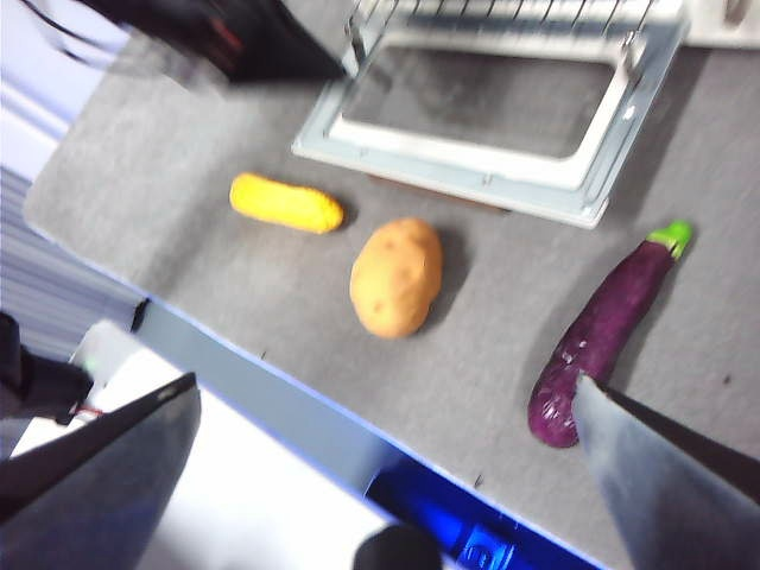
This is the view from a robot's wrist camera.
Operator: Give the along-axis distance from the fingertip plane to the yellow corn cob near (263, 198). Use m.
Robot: 0.379 metres.
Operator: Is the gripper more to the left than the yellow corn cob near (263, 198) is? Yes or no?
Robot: No.
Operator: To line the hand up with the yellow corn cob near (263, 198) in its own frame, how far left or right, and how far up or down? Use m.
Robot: Left 0.117 metres; down 0.035 metres.
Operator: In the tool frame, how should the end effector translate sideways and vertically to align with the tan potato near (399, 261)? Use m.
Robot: Right 0.008 metres; down 0.051 metres.
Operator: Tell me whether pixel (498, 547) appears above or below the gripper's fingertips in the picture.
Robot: Below.
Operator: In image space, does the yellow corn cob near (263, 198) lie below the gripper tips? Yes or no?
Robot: No.
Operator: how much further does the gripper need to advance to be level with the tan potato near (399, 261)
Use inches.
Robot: 9.6 inches.
